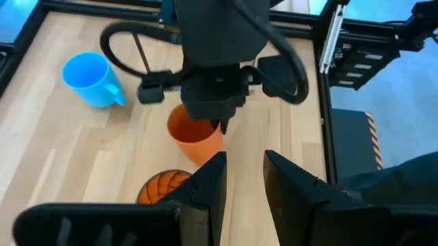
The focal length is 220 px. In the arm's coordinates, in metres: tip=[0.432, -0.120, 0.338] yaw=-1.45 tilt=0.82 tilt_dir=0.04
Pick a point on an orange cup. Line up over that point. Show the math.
Orange cup: pixel (195, 133)
Going straight down, the gripper lands at: (210, 217)
Error right in the image ≈ -0.033 m
Error up in the image ≈ 0.122 m
Image right, in the arm's axes = (cos(yaw), sin(yaw)) = (cos(-1.45), sin(-1.45)) = (0.121, -0.993)
Image up, in the arm's axes = (-sin(yaw), cos(yaw)) = (0.993, 0.121)
Move = error right · image right + error up · image up = -0.033 · (0.121, -0.993) + 0.122 · (0.993, 0.121) = (0.117, 0.048) m
Target = tip + move = (0.432, -0.120) + (0.117, 0.048) = (0.549, -0.072) m
Length of the move = √(0.117² + 0.048²) = 0.126 m
Lined up before moving (within 0.02 m)? 0.126 ≥ 0.02, so no
